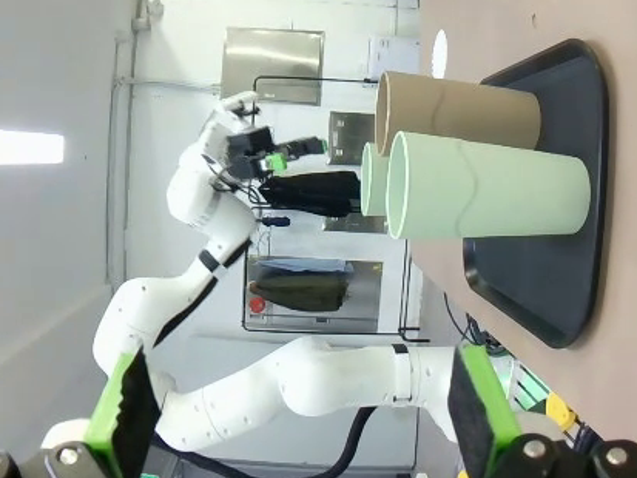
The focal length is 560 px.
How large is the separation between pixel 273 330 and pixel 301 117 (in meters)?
1.690

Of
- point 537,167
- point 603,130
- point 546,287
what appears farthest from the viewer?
point 546,287

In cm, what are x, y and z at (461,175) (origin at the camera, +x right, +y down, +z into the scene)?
(10.7, -4.7, 40.4)

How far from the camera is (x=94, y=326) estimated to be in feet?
12.925

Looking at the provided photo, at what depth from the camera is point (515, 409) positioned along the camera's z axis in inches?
33.64

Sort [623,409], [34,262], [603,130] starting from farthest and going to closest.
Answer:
[34,262] > [603,130] > [623,409]

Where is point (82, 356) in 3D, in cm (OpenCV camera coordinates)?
(-167.1, 86.0, 369.5)

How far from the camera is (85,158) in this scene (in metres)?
3.651

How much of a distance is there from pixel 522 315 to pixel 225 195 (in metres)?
0.637

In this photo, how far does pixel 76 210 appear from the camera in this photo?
3.554 metres

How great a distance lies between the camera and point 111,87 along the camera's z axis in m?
4.067

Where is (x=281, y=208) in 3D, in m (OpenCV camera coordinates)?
(-0.268, -0.218, 4.059)

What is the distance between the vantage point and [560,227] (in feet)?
1.416

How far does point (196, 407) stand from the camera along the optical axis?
3.054 feet

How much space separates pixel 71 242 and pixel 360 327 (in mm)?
2222

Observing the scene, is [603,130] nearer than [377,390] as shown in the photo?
Yes

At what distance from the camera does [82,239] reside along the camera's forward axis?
368.4 cm

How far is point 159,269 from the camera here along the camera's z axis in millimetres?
4371

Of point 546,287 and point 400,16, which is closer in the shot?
point 546,287

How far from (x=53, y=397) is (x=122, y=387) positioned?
362.8 centimetres

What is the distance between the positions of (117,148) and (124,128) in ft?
0.571

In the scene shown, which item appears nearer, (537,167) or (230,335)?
(537,167)

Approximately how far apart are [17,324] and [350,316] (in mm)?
2442
